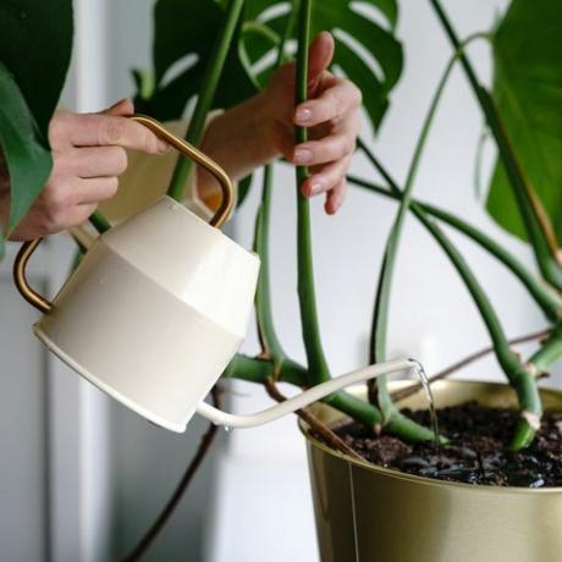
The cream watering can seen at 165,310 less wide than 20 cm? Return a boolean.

true

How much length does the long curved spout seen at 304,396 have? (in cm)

15.7

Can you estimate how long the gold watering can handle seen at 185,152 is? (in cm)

15.7

